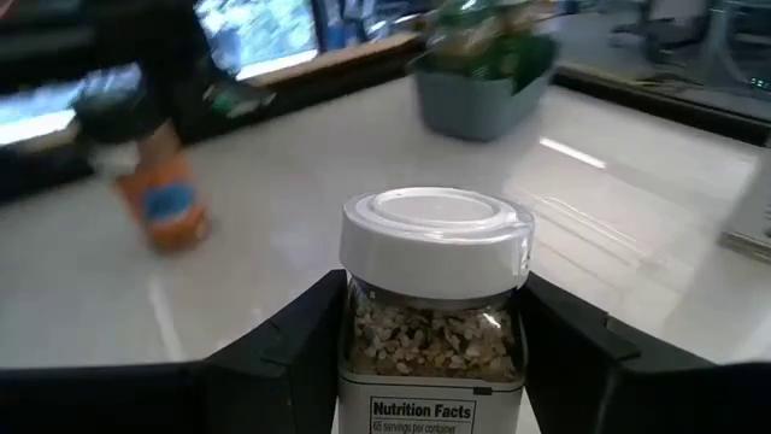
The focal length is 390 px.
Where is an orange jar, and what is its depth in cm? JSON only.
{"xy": [129, 133], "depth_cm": 22.3}
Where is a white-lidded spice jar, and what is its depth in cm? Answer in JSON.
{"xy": [435, 241], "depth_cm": 7.7}
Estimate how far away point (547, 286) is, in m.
0.091
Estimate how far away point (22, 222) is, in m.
0.332
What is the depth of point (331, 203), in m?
0.316
